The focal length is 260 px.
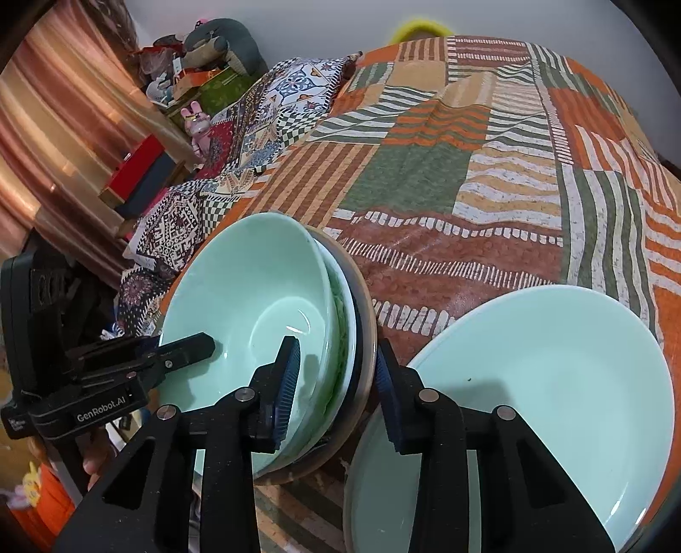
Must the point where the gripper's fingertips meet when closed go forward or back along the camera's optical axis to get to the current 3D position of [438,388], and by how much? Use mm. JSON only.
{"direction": "back", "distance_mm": 23}

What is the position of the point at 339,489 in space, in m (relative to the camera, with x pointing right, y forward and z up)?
(0.003, 0.109, -0.111)

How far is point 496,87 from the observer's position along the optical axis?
27.1 cm

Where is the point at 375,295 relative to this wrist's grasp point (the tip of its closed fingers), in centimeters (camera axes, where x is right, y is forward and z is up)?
(2.6, 3.8, 2.9)

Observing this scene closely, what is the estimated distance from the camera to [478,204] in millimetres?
167

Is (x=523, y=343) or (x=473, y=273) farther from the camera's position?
(x=473, y=273)

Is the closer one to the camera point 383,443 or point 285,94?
point 383,443

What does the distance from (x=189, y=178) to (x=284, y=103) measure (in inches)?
18.49

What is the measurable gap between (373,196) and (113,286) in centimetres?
160.3

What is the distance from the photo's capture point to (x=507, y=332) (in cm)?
10.6

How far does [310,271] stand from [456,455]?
0.11 m

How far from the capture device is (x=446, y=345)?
4.28 inches

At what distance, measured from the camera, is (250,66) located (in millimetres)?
1035

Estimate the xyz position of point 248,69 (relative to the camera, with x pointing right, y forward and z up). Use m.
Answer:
(-0.467, 1.039, 1.176)

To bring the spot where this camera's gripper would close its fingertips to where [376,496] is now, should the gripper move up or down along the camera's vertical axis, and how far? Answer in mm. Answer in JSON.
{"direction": "down", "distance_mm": 58}

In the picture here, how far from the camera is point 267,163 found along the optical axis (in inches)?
17.57

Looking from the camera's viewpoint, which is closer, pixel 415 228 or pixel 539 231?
pixel 539 231

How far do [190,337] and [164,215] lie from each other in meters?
0.62

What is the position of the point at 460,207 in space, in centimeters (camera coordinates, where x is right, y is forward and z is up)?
(9.4, 17.3, 5.6)

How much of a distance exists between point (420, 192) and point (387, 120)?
15.7cm

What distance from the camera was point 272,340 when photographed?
0.530ft

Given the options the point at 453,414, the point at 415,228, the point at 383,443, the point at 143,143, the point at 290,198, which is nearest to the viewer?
the point at 453,414

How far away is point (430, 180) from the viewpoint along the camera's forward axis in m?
0.20

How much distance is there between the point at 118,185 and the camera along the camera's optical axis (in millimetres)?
613

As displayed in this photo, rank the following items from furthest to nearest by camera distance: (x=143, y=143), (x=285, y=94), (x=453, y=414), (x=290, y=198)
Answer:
1. (x=143, y=143)
2. (x=285, y=94)
3. (x=290, y=198)
4. (x=453, y=414)

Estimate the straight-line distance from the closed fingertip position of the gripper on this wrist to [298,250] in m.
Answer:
0.06

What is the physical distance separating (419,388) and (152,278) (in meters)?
0.65
